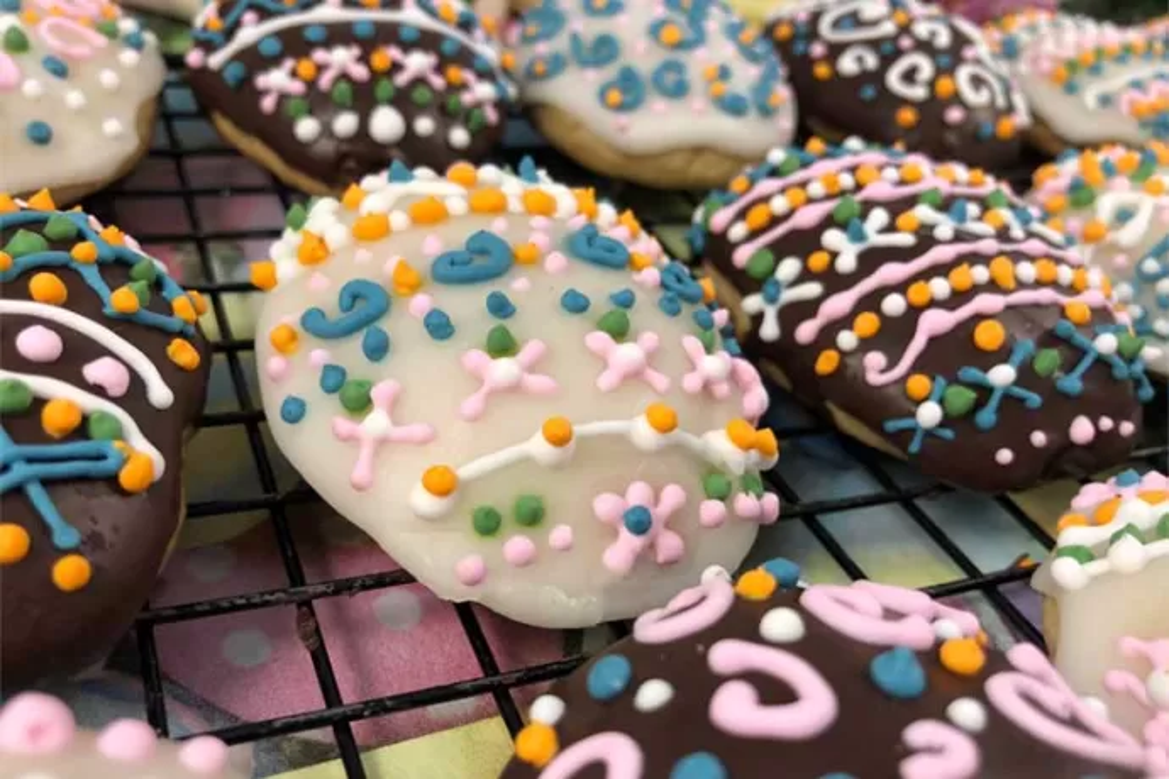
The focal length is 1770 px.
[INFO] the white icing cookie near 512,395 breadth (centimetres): 5.5
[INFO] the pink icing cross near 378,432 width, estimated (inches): 0.6
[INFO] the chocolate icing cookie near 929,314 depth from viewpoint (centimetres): 26.1
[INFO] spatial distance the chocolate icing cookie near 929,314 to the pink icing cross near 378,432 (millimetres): 86
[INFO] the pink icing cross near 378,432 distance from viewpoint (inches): 8.9
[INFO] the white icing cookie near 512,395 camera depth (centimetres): 23.0
